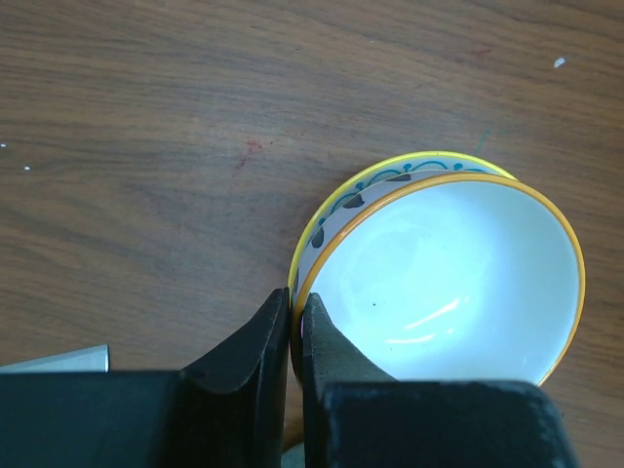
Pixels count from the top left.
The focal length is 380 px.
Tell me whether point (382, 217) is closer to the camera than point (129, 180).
Yes
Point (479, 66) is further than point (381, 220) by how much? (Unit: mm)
About 50 mm
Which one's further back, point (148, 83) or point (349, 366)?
Point (148, 83)
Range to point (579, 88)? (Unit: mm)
About 208 mm
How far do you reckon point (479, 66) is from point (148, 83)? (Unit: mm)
About 180 mm
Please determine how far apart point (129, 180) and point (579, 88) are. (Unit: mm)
About 255 mm
